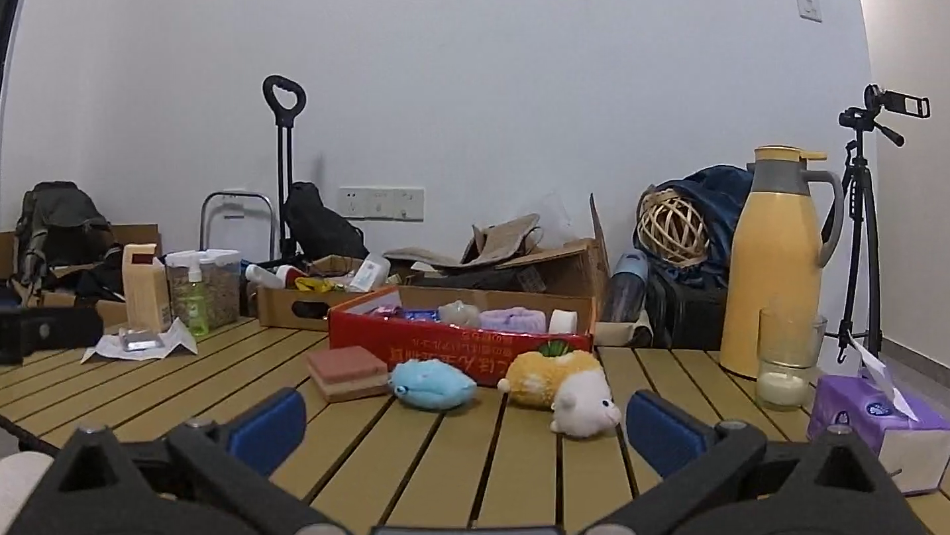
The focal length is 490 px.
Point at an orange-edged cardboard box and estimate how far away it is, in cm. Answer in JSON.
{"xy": [479, 353], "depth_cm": 55.8}
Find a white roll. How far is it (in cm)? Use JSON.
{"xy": [564, 320], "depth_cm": 66.6}
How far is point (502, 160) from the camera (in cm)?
128.9
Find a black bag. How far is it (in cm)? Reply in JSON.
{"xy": [320, 231], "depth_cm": 115.3}
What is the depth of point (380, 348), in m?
0.590
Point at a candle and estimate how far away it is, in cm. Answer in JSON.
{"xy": [781, 389], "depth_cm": 46.0}
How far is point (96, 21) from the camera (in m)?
1.424
